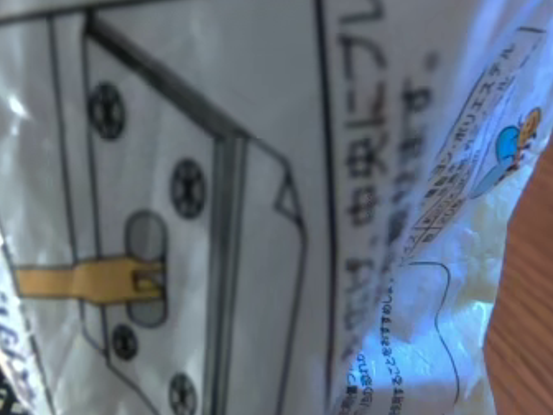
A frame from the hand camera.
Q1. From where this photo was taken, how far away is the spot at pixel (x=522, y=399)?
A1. 22.9 cm

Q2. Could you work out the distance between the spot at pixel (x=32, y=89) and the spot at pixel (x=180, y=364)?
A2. 3.3 cm

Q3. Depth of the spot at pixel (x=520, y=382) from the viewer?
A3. 23.3 cm

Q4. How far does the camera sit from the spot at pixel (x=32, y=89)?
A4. 4.9 cm

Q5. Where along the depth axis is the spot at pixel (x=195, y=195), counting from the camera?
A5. 5.5 cm

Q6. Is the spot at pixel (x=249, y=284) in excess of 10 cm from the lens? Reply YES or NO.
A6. NO

